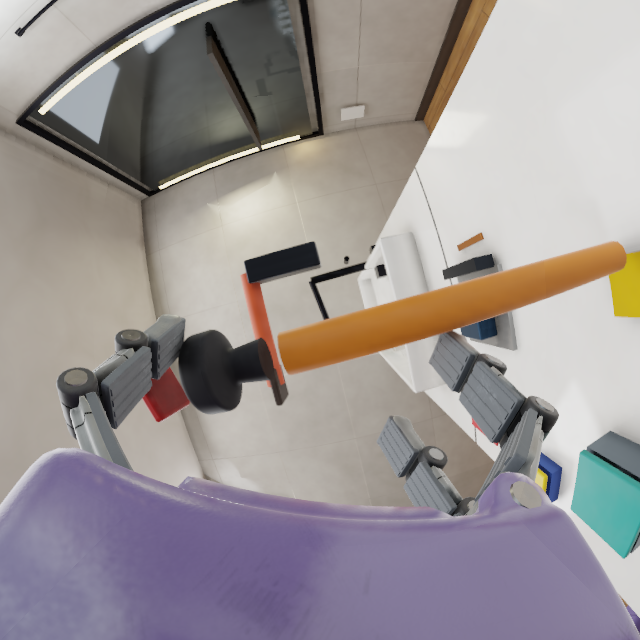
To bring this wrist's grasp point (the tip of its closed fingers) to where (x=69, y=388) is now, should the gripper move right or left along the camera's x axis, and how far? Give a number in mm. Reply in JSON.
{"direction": "left", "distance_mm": 67}

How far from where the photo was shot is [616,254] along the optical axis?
114 millimetres

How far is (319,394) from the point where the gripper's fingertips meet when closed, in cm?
195.6

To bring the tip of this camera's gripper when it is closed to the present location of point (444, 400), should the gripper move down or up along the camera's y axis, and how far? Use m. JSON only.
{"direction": "down", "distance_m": 0.222}

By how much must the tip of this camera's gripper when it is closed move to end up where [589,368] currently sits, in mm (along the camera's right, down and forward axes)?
(293, 28, 63)

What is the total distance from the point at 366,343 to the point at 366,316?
12 mm

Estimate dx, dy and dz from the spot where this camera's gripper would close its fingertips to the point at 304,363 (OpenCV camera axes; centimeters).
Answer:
(0.1, -0.3, -1.4)

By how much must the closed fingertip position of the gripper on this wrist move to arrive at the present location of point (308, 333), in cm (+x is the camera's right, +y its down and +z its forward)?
(0.3, -1.7, -1.3)

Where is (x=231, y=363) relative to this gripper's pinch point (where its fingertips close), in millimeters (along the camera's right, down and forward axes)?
(-35, -2, -11)

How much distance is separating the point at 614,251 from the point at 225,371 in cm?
24.9

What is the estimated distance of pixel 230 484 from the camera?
2.115 meters

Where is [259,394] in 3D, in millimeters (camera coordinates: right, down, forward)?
(-449, 553, 2065)

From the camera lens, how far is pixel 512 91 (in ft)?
0.636

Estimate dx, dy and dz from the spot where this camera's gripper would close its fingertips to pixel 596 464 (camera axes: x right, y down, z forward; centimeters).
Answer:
(25.4, 10.5, 0.3)

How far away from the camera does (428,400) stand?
1978 mm

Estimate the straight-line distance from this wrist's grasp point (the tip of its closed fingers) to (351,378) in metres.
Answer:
1.922

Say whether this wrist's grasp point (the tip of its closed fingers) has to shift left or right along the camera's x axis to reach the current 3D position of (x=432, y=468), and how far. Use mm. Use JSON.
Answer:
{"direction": "right", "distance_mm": 60}

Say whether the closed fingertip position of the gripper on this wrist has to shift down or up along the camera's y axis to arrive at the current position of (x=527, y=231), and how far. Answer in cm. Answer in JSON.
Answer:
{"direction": "up", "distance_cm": 13.1}

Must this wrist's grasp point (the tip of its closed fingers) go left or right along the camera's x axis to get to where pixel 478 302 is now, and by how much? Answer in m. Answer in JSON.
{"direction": "right", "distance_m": 0.083}
